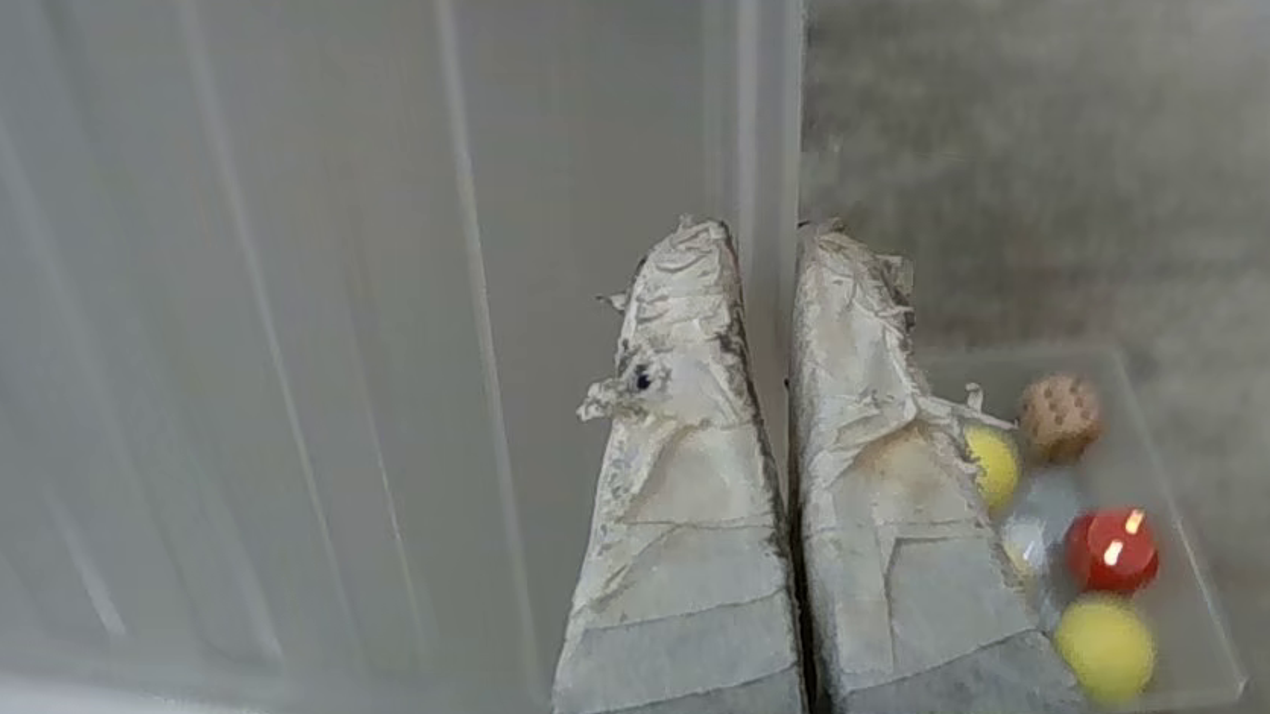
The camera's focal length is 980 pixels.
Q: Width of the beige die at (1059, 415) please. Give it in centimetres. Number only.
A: 6.0
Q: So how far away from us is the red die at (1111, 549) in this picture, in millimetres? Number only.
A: 686
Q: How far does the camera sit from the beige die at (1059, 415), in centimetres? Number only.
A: 74.2
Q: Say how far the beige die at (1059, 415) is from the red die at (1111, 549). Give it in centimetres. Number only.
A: 10.6
